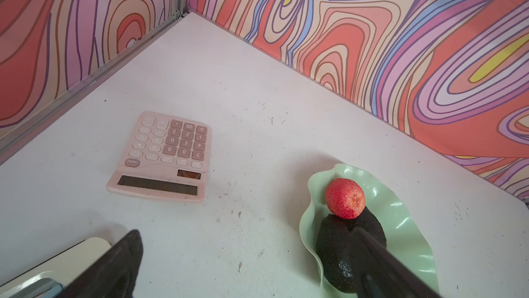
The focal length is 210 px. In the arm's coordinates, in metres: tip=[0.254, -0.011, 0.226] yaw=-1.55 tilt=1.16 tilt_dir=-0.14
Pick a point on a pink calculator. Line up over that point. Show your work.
Pink calculator: at (166, 155)
Where the gripper would land: (179, 279)
Gap right in the image ≈ -0.046 m
Gap up in the image ≈ 0.141 m
Image right, in the arm's axes = (cos(yaw), sin(yaw)) = (cos(-1.55), sin(-1.55)) = (0.021, -1.000)
Image up, in the arm's axes = (-sin(yaw), cos(yaw)) = (1.000, 0.021)
Move = gap right · image right + gap up · image up = -0.046 · (0.021, -1.000) + 0.141 · (1.000, 0.021) = (0.140, 0.049) m
Target = tip + move = (0.254, -0.011) + (0.140, 0.049) = (0.394, 0.038) m
Distance to move = √(0.140² + 0.049²) = 0.148 m
Lined up before moving (within 0.02 m)? 0.148 ≥ 0.02, so no
